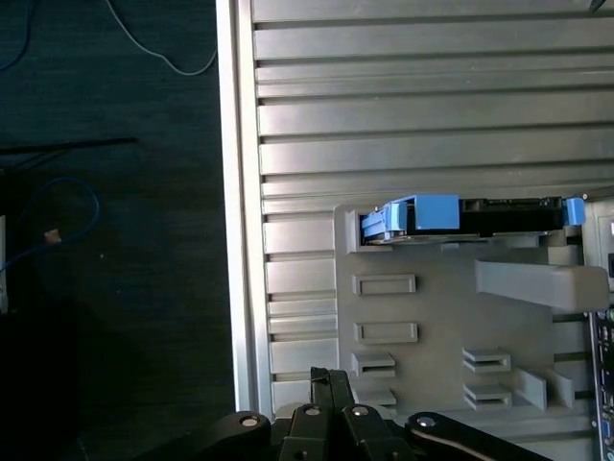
- distance between the spot at <492, 325> and the disk at <470, 217>: 19.9 centimeters.
- far object the grey holder at <433, 307> vs the disk at <470, 217>: The grey holder.
- the spot at <595, 329> depth: 37.2 centimeters.
- depth to the spot at <277, 383>: 37.8 centimeters.
- camera-to-spot at <148, 350> distance: 120.6 centimeters.
- Euclidean distance the spot at <269, 331> to the grey holder at <433, 307>: 16.5 centimeters.
- the spot at <70, 218> distance to camera: 121.3 centimeters.
